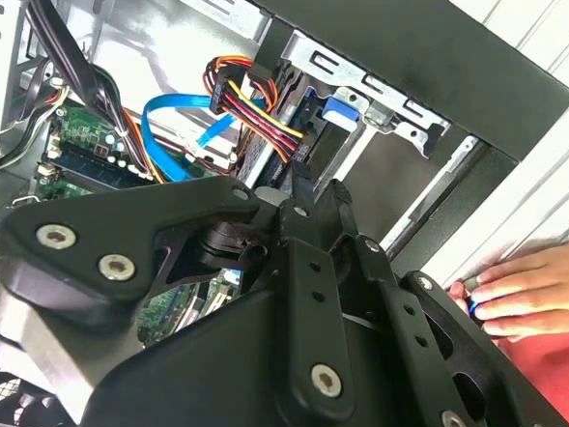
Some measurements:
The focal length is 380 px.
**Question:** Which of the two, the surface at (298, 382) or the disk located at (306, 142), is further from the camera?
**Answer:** The farther one is the disk located at (306, 142).

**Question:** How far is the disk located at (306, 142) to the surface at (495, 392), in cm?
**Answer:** I'd say 13 cm.

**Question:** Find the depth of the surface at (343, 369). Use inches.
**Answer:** Around 3 in.

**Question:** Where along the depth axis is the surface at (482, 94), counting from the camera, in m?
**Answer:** I'd estimate 0.16 m.

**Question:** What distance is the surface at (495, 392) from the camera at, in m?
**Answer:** The surface at (495, 392) sits about 0.09 m away.

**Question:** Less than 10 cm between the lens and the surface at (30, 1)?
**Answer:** No

